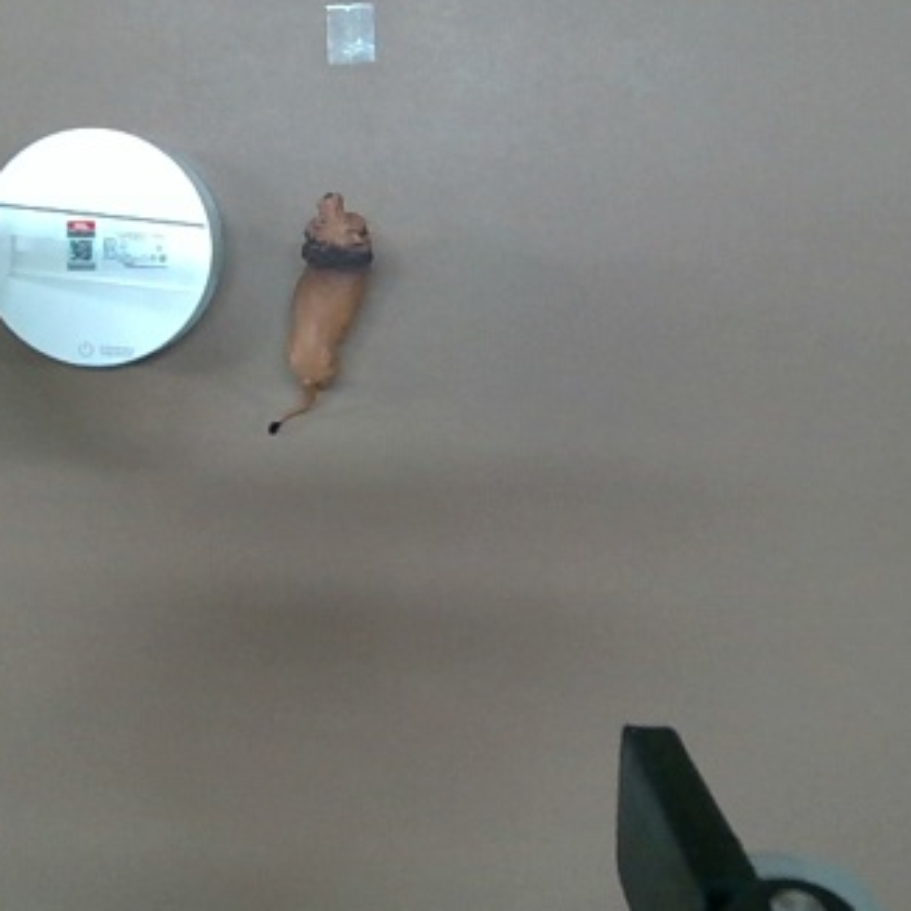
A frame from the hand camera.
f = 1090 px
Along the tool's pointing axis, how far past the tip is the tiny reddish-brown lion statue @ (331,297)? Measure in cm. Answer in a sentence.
In the pointing direction, the distance still to close between the jaws and the tiny reddish-brown lion statue @ (331,297) is 34.8 centimetres.
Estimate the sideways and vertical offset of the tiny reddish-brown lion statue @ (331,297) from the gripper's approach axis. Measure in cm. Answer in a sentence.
The in-plane displacement from the gripper axis to the tiny reddish-brown lion statue @ (331,297) amounts to 0.9 centimetres left and 5.3 centimetres up.
